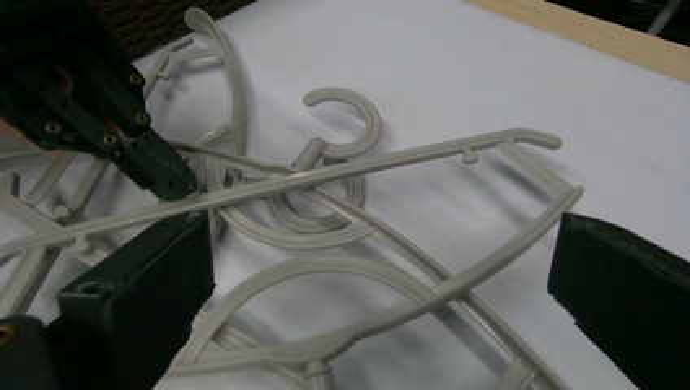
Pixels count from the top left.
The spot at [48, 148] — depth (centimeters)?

16.9

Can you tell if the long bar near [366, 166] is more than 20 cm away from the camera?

Yes.

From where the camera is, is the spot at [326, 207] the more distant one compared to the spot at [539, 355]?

Yes.

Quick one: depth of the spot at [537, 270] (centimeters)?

20.6

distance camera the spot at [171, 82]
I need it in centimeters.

32.6

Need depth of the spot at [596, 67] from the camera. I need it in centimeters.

30.6

